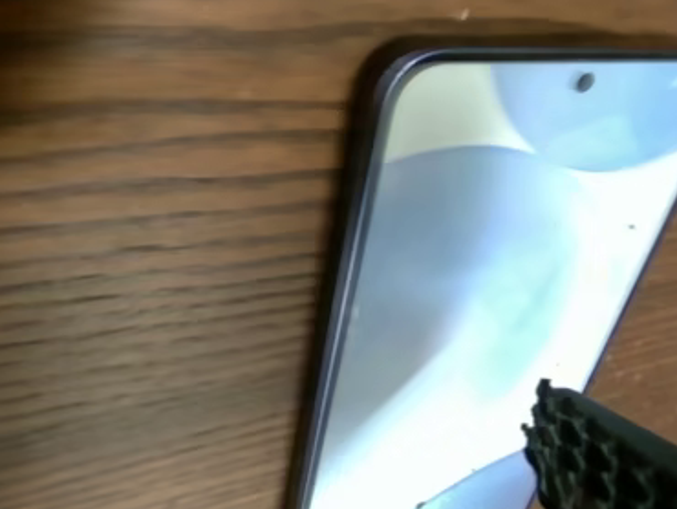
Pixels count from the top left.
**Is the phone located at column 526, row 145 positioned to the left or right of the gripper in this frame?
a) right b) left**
a

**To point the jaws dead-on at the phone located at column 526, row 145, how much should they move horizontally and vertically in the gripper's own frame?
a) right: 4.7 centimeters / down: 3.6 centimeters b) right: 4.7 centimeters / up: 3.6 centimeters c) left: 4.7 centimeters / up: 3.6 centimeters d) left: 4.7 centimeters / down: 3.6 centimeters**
b

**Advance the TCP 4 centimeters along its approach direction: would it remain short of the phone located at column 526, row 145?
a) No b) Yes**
a

